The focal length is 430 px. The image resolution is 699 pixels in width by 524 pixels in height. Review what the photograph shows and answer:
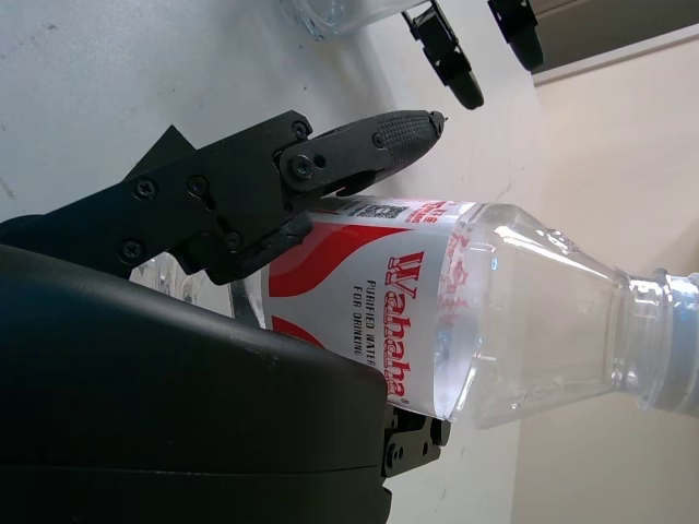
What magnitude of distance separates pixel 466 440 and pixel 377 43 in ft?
1.383

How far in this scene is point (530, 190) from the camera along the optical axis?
802 millimetres

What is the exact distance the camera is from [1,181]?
5.41 inches

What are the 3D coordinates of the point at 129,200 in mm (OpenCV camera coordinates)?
(-39, -11, 73)

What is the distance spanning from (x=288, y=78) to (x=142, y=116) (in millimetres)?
104

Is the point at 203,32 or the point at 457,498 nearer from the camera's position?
the point at 203,32

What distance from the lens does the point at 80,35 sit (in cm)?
15.8

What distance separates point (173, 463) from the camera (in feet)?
0.186

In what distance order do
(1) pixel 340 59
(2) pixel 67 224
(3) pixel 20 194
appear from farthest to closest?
1. (1) pixel 340 59
2. (3) pixel 20 194
3. (2) pixel 67 224

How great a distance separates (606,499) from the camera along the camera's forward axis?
620 millimetres

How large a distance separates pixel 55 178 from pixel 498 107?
24.46 inches

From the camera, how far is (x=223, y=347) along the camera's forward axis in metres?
0.061

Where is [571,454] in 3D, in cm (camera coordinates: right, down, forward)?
(32.7, 29.5, 65.4)

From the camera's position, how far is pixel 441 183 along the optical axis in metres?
0.456

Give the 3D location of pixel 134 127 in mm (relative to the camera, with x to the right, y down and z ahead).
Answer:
(-92, -56, 176)

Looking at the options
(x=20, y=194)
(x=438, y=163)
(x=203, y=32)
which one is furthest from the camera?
(x=438, y=163)

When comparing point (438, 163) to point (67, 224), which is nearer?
point (67, 224)

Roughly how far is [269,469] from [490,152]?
60.5 cm

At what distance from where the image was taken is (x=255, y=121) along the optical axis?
233 mm

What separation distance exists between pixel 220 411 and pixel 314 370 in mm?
16

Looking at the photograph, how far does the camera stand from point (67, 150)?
0.154 m

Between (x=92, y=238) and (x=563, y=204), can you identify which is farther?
(x=563, y=204)
